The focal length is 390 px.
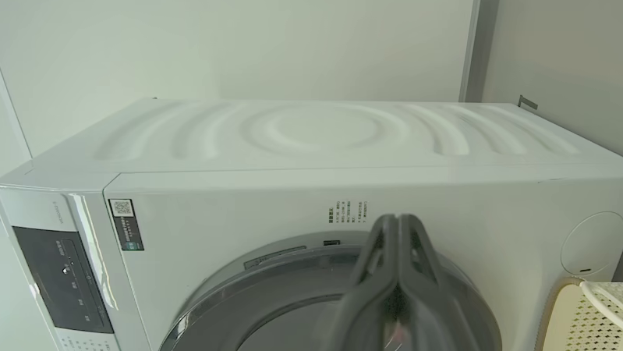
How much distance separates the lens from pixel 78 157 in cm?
48.0

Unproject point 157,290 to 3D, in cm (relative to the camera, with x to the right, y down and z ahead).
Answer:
(-16.1, 12.3, 43.8)

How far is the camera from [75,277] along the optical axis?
448mm

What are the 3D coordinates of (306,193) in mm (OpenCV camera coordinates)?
(-5, 18, 385)

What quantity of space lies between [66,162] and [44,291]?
0.468 feet

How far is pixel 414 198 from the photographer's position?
0.38 metres

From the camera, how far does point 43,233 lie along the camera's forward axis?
16.92 inches

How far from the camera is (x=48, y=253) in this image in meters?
0.44

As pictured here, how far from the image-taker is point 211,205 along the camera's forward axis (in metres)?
0.40

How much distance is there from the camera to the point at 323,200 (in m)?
0.39

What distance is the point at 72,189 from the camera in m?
0.41

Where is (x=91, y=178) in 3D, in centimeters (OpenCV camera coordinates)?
(-21.7, 0.3, 42.6)

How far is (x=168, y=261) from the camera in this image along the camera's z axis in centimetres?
42.1
